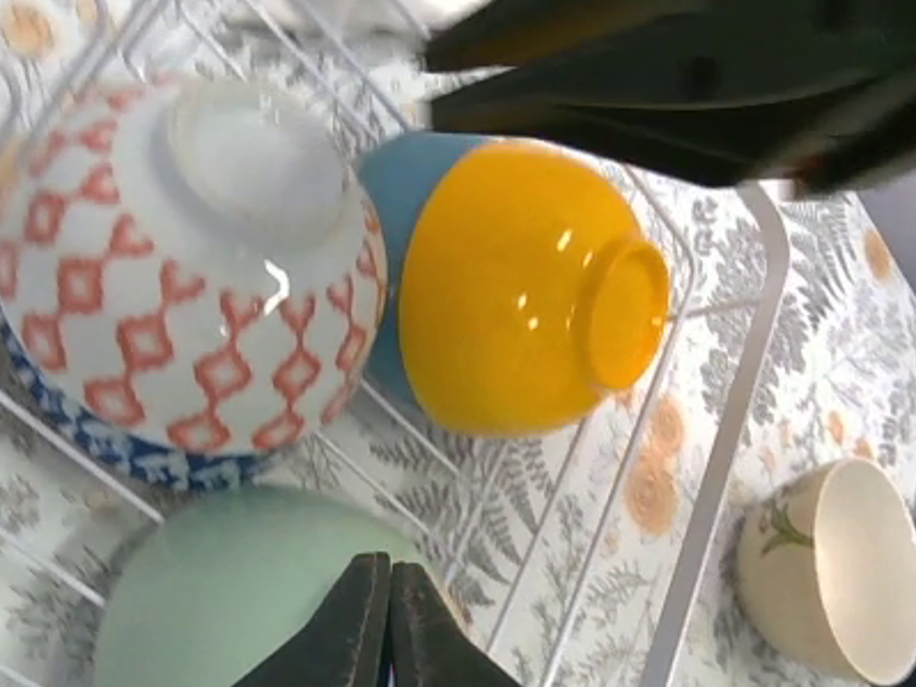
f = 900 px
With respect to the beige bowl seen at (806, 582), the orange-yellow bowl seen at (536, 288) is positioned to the left in the frame.
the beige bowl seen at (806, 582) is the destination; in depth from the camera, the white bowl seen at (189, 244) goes farther
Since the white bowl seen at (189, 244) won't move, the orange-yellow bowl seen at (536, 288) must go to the left in the image to meet it.
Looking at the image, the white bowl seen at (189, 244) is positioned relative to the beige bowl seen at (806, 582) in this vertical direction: up.
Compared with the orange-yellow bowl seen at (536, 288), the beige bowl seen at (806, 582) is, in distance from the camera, farther.
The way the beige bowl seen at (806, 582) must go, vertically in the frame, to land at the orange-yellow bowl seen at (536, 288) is up.
